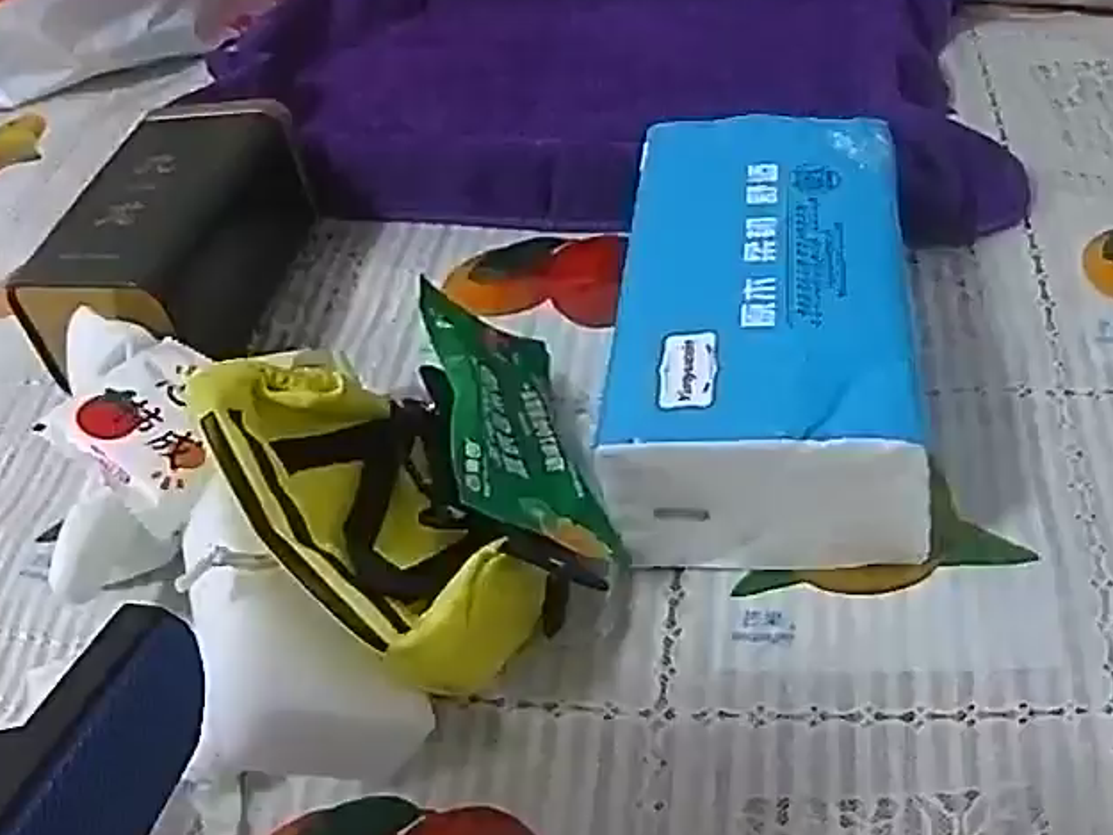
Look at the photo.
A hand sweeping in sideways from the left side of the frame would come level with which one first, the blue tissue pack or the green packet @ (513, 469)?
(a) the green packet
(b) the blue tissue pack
a
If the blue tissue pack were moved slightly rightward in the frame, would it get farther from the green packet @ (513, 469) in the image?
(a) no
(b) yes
b
